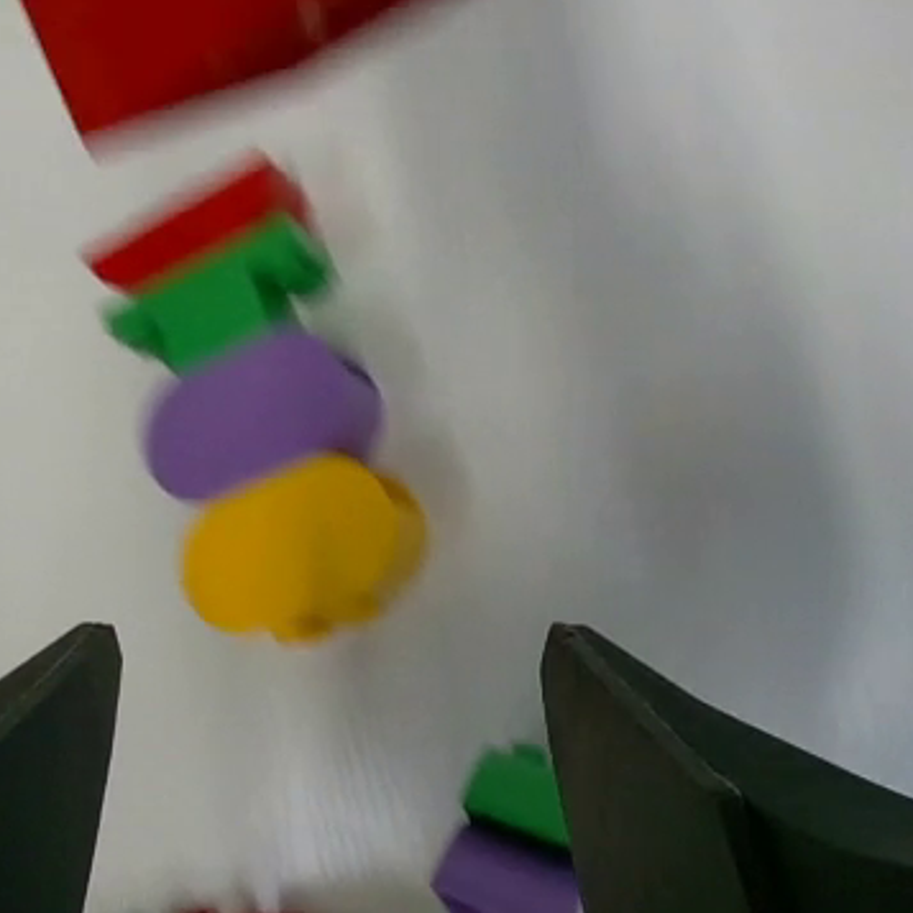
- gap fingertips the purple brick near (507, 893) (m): 0.10
